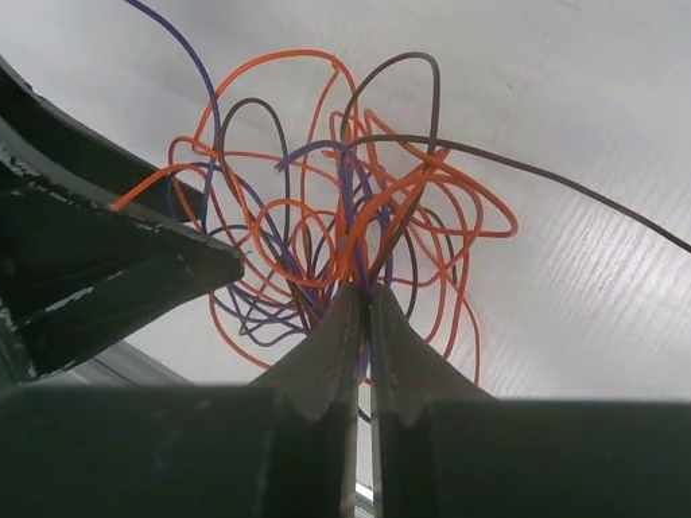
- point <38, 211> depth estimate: 16 cm
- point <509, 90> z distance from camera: 26 cm
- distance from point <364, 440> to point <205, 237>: 16 cm
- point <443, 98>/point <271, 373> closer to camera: point <271, 373>
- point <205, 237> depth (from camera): 20 cm
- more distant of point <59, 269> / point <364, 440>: point <364, 440>
